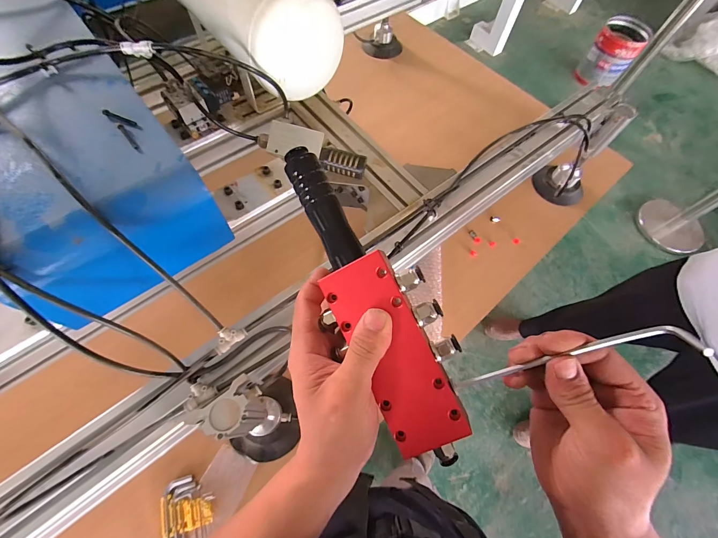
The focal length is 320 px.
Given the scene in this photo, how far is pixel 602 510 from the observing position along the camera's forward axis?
0.18 meters

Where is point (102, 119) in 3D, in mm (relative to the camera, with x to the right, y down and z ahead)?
(-325, -189, 404)

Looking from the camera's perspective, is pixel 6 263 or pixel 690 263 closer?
pixel 6 263

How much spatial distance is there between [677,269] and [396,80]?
910 mm

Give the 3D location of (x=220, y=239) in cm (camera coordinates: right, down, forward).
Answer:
(-21.0, -4.4, 48.4)

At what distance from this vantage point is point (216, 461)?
1.865 feet

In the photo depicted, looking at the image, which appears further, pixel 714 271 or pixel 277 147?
pixel 714 271

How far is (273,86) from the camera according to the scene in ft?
1.74

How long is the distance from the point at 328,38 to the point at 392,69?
24.90 inches

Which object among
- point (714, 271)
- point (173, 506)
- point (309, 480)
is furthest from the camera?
point (714, 271)

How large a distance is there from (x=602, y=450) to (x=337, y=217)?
20.6cm

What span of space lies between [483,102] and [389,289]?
1035 millimetres

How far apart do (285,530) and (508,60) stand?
2618 mm

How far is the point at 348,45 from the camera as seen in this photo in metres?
1.02

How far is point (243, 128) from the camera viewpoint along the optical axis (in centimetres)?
63.0

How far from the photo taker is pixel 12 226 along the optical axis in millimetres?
333

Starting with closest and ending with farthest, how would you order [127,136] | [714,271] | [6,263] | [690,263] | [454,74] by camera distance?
[6,263], [127,136], [714,271], [690,263], [454,74]

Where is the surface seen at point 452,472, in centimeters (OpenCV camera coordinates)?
(34.0, 74.2, 116.4)

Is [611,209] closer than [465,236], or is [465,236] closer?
[465,236]

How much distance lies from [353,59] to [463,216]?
74.0cm

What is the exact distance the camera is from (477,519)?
1.09 metres

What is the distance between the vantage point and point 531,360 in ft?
0.66

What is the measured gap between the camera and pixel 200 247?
1.545 feet
